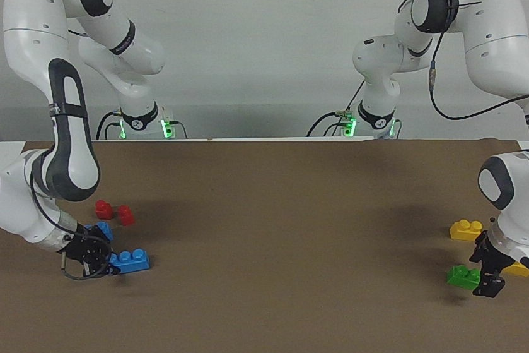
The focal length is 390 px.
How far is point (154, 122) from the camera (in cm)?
131.3
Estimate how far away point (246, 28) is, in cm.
159.0
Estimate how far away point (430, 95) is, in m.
1.925
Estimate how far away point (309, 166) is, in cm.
118.4
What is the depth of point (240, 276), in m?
0.966
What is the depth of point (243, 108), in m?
1.932
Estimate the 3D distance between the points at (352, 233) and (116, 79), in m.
0.830
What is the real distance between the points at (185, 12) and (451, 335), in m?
1.451
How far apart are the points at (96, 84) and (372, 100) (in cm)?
124.6
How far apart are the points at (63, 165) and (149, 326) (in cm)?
40.7
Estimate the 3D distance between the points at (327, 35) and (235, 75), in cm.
43.9
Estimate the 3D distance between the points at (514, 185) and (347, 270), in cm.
41.3
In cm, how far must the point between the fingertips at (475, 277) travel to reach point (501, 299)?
8.7
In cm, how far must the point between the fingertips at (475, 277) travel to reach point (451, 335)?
15.8
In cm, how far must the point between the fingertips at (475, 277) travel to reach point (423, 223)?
19.5
